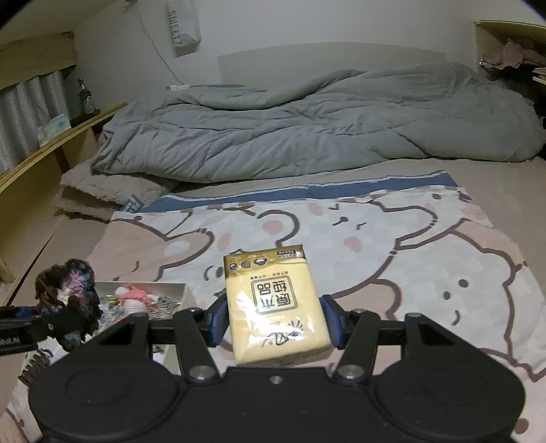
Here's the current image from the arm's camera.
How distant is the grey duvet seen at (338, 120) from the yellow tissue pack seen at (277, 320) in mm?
778 millimeters
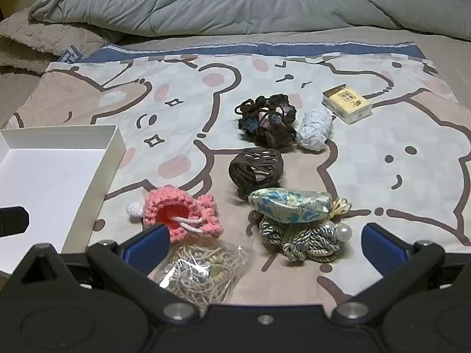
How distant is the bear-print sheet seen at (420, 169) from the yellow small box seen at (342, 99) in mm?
173 millimeters
